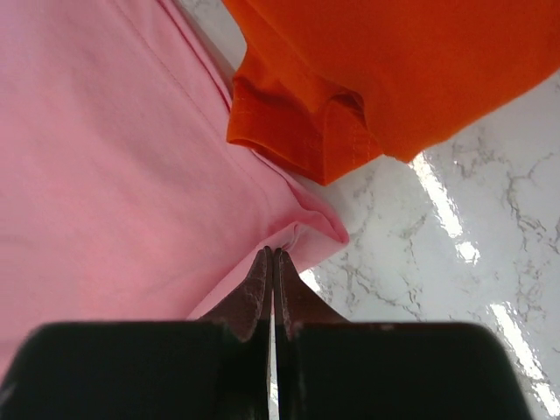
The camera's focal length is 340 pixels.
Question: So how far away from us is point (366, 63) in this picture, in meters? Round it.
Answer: 0.10 meters

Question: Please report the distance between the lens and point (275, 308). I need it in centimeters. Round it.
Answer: 9 centimeters

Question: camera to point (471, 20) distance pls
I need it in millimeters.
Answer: 95 millimeters

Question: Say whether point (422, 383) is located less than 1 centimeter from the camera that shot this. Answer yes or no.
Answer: no

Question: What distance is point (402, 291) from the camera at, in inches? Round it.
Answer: 7 inches

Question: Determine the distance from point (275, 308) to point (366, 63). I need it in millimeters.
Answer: 74 millimeters

